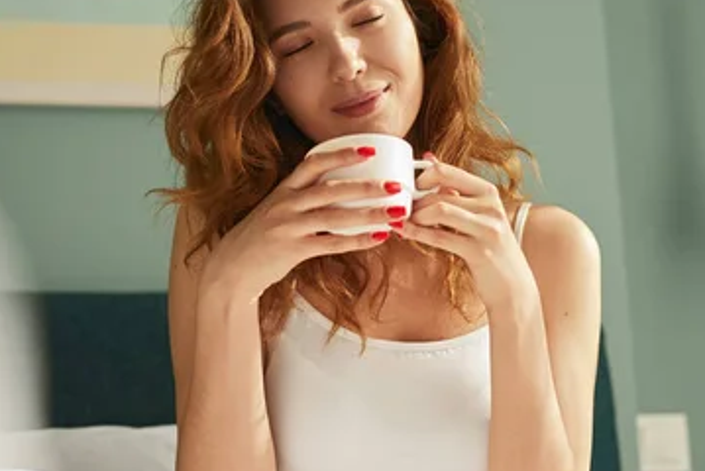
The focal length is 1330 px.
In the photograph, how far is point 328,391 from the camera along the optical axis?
149 cm

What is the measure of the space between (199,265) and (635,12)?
141 cm

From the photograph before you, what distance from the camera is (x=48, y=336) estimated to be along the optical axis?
205 cm

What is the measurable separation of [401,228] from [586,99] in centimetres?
116

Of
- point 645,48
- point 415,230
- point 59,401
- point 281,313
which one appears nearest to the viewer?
point 415,230

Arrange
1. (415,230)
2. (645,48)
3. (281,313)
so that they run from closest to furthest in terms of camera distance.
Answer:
(415,230)
(281,313)
(645,48)

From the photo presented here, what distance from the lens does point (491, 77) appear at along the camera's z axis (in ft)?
7.68

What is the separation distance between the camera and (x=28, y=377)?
204cm

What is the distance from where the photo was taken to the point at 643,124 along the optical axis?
2667 millimetres

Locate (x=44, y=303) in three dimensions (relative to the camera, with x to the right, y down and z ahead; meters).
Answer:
(-0.48, 0.11, 2.08)

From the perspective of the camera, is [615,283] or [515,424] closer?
[515,424]

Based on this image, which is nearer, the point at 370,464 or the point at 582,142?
the point at 370,464

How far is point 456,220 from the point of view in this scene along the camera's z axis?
4.28 feet

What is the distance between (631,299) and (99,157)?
109 centimetres

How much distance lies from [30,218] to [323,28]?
802 millimetres

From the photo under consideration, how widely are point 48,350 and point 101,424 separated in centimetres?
14

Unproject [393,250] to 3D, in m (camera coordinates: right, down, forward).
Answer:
(0.05, 0.02, 1.66)

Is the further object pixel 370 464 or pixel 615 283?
pixel 615 283

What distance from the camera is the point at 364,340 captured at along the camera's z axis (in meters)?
1.50

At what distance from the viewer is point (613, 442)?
7.11 ft

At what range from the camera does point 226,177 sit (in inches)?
63.1

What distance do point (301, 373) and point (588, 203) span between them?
97cm

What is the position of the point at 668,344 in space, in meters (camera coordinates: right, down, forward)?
(0.62, 0.21, 2.61)
